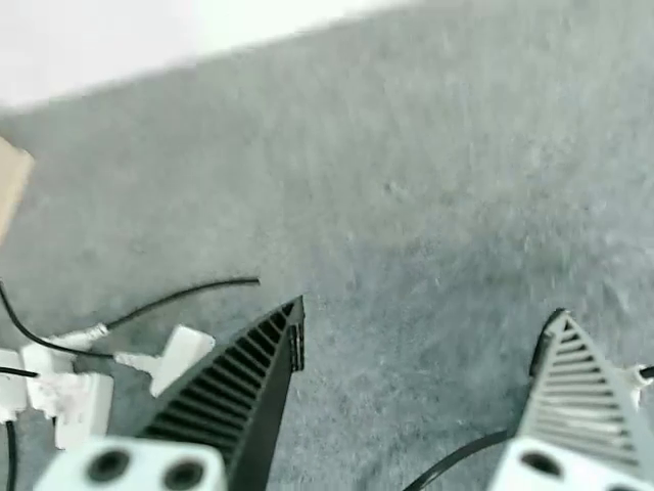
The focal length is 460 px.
Estimate how far from the lens the spot at (92, 398) is. Reply in plain English. Approximately 32.4 cm.
Am I right that the white socket block at (75, 400) is closer to the camera than the spot at (31, 34), or not? Answer yes or no. Yes
How far does the camera sit from the white two-prong plug at (172, 358)? Reply in plain English. Maybe 31.2 cm.
How far off is the spot at (390, 191) from whoever took this picture? Reply in plain English. The depth is 36.3 cm.
Which of the spot at (8, 202) and the spot at (606, 45) is at the greater distance from the camera? Reply in plain English. The spot at (8, 202) is further away.
Measure how far the white two-prong plug at (172, 358) and the white socket block at (75, 400) are from each other. Reply in plain English. Looks like 8.0 cm.
